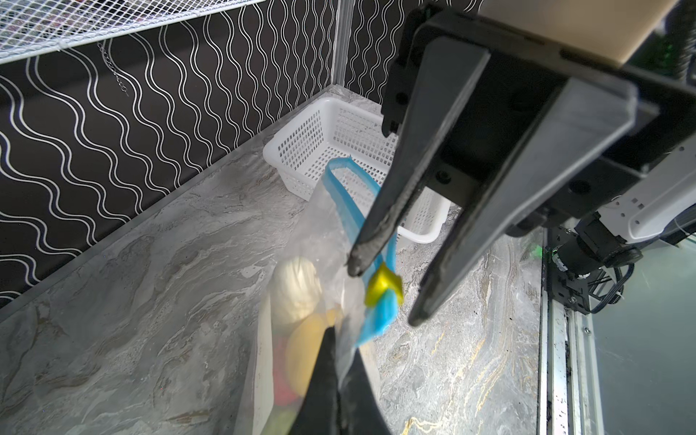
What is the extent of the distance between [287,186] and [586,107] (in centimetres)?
48.9

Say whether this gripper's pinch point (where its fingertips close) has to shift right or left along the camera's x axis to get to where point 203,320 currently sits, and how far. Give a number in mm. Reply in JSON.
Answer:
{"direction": "left", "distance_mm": 209}

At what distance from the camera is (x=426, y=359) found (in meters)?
0.382

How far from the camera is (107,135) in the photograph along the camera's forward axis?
1.272ft

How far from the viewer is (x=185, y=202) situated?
488 millimetres

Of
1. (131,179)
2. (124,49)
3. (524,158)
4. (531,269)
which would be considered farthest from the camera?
(531,269)

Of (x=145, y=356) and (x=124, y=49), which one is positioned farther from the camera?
(x=124, y=49)

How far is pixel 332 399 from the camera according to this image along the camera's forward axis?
0.206ft

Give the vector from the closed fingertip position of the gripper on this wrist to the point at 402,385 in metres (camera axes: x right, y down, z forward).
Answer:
(0.090, 0.200, 0.264)

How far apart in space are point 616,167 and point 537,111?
0.034 meters

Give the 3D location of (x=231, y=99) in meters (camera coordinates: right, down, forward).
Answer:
(-0.254, -0.224, 0.560)

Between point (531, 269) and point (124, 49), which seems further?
point (531, 269)

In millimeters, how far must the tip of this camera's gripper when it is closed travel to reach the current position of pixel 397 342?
349

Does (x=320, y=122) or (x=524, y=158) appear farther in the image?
(x=320, y=122)

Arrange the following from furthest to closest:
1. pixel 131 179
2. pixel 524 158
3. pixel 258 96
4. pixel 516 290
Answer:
pixel 258 96, pixel 516 290, pixel 131 179, pixel 524 158

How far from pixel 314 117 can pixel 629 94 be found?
548 mm

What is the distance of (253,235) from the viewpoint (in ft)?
1.529

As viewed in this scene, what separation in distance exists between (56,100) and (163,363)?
360 mm

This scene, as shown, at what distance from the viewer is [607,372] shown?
0.407m

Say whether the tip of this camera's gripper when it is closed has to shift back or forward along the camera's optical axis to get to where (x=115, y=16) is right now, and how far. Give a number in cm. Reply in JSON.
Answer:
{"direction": "forward", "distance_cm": 13.9}

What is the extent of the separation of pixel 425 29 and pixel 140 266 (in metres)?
0.505

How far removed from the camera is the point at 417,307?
0.064 meters

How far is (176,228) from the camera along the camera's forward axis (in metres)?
0.453

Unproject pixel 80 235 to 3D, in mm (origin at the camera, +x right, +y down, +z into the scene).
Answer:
(-445, 51, 413)

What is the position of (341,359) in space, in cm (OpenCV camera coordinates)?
(0.0, 4.5, 7.5)

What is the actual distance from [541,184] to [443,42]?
0.055m

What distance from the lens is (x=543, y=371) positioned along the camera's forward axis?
1.296 ft
